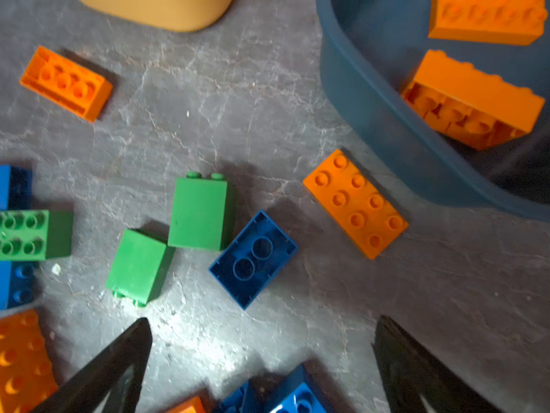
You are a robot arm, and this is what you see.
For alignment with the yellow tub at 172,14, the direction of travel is left.
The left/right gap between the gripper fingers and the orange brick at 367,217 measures 7.0 centimeters right.
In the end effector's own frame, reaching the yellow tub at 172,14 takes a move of 5.7 centimeters left, 12.2 centimeters up and 13.5 centimeters forward.
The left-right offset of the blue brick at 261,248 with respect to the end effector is 0.3 centimeters right.
